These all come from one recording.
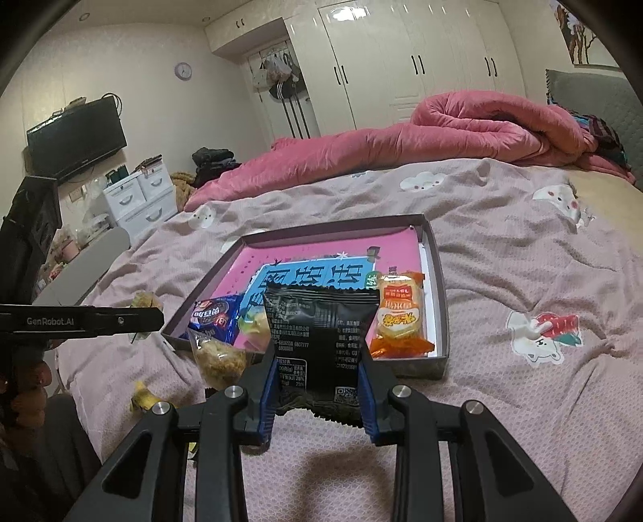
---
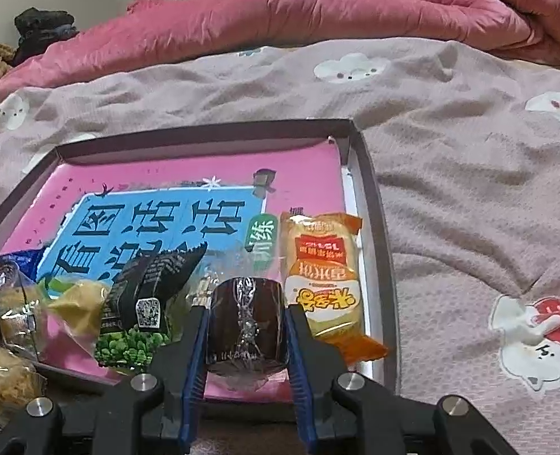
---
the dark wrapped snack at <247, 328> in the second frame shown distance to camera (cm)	9.5
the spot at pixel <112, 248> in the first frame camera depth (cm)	100.7
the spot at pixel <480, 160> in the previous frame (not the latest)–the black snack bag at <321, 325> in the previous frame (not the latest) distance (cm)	50.6
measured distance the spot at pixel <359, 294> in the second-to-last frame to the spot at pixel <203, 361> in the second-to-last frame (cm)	15.3
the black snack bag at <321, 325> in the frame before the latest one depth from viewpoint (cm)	9.7
